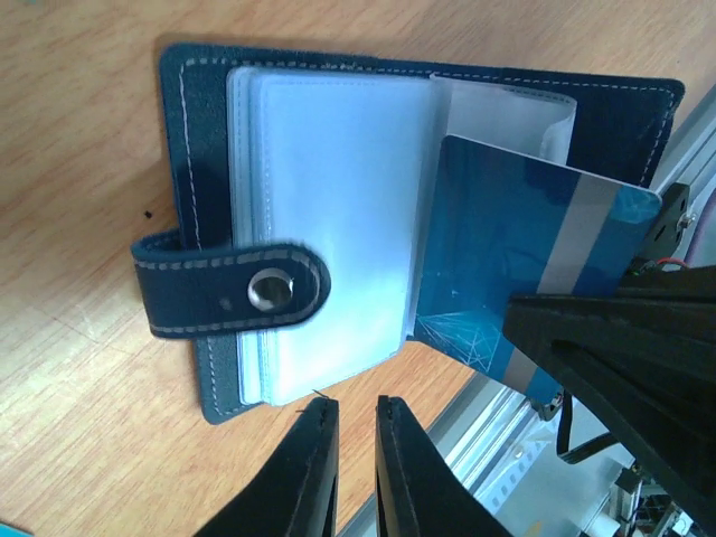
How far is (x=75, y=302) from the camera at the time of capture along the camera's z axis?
0.10 m

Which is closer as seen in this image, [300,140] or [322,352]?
[300,140]

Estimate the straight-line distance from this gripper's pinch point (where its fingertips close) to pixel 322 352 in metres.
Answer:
0.04

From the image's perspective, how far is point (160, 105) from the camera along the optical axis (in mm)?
95

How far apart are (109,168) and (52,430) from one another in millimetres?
66

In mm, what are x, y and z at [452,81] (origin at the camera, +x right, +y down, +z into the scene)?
(30, -55, 131)

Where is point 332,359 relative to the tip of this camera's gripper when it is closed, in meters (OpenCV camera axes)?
(-0.008, -0.003, 0.046)

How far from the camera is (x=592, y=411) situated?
124 mm

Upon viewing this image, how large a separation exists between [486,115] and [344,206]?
0.169 ft

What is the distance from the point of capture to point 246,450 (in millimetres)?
151

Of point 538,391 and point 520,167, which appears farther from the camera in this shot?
point 538,391

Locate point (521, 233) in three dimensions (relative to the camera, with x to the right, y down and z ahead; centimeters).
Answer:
(4.6, -0.9, 11.9)

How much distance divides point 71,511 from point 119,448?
0.02 m

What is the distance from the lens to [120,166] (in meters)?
0.10

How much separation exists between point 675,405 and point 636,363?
0.01 m

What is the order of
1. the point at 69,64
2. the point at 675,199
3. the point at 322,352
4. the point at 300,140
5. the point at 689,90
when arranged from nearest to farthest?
the point at 69,64 → the point at 300,140 → the point at 322,352 → the point at 689,90 → the point at 675,199

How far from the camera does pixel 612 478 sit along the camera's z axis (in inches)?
24.82

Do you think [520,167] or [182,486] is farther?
[182,486]

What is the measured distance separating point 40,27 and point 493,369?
5.95 inches

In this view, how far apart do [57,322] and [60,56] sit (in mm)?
56

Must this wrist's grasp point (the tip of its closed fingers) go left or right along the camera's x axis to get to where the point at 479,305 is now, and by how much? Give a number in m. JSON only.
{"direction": "right", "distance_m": 0.040}

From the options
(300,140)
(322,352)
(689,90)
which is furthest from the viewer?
(689,90)

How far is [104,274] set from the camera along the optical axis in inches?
3.98

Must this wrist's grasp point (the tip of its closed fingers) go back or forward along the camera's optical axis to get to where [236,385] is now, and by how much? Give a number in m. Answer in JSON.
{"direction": "forward", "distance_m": 0.035}

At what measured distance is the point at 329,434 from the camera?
0.08m

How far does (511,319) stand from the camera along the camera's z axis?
130 millimetres

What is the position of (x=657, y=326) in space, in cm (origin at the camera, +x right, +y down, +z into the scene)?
(7.0, 1.4, 10.0)
